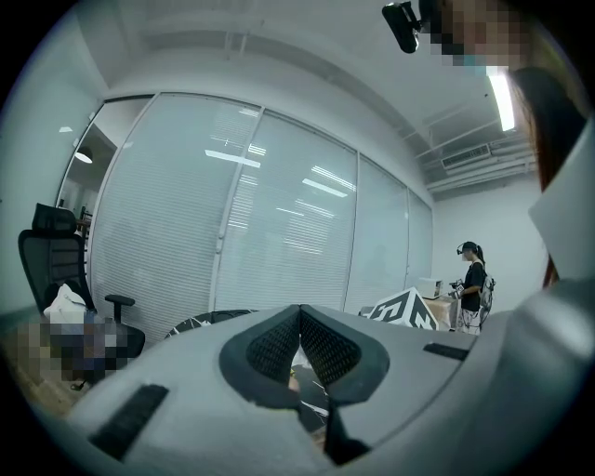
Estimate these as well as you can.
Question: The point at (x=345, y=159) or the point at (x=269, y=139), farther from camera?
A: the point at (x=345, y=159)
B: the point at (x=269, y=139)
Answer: A

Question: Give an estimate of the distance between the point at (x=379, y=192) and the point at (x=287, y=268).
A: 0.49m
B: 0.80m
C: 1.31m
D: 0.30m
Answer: C

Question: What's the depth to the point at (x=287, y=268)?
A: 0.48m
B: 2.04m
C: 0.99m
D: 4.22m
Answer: C

